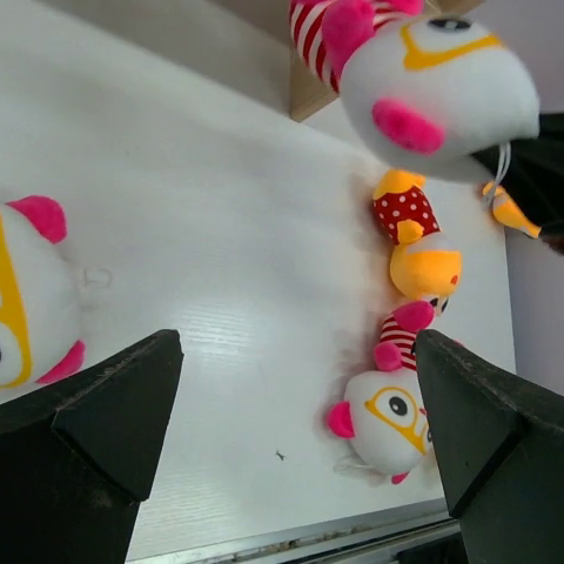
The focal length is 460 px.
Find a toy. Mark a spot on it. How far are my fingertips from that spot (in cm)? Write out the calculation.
Where the fingertips would meet: pixel (297, 338), depth ≈ 14.9 cm
Toy: pixel (8, 323), depth ≈ 25.6 cm
Forward = object depth - fingertip depth = 25.6 - 14.9 = 10.7 cm
Right of the fingertips ≈ -16.7 cm
Down from the fingertips ≈ 0.4 cm
Distance = sqrt(forward^2 + right^2 + down^2) = sqrt(10.7^2 + (-16.7)^2 + 0.4^2) = 19.8 cm
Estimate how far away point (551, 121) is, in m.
0.24
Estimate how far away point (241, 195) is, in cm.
48.6
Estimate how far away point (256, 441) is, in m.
0.45
